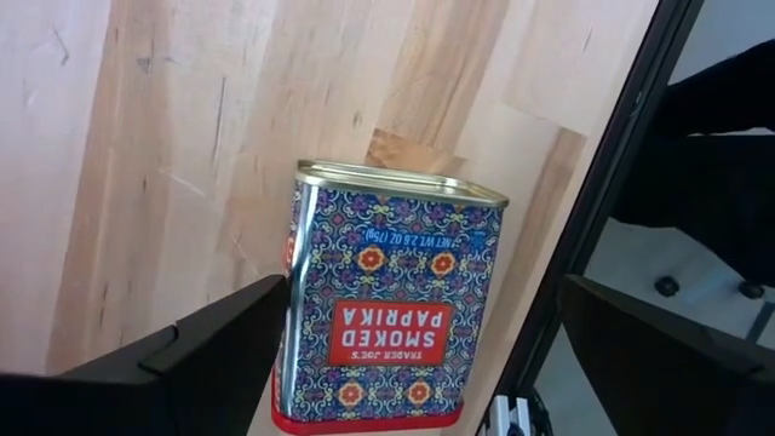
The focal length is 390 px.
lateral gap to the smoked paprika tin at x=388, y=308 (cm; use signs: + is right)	-1.1
